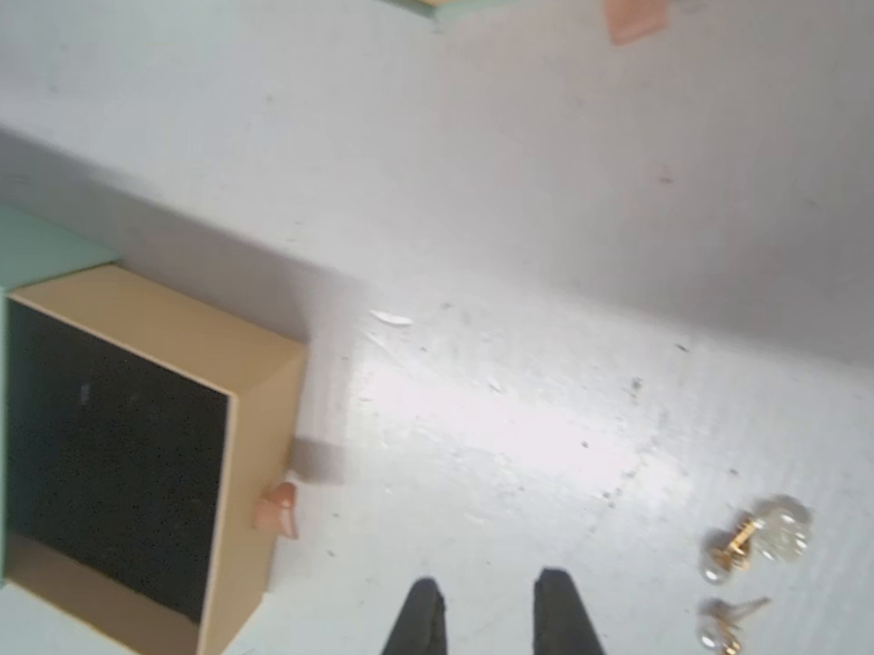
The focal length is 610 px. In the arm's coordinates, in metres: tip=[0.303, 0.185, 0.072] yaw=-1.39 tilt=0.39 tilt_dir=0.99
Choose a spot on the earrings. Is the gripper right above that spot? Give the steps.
Earrings: pixel (778, 528)
Going straight down, the gripper lands at: (517, 423)
Gap right in the image: about 0.059 m
Gap up in the image: about -0.015 m
Image right, in the arm's axes = (cos(yaw), sin(yaw)) = (cos(-1.39), sin(-1.39)) = (0.180, -0.984)
Image up, in the arm's axes = (-sin(yaw), cos(yaw)) = (0.984, 0.180)
Move = gap right * image right + gap up * image up = 0.059 * (0.180, -0.984) + (-0.015) * (0.984, 0.180) = (-0.004, -0.061) m
New position = tip + move = (0.303, 0.185) + (-0.004, -0.061) = (0.299, 0.124) m
Length of the move = sqrt((-0.004)^2 + (-0.061)^2) = 0.061 m
Lined up (within 0.02 m)? 0.061 >= 0.02, so no
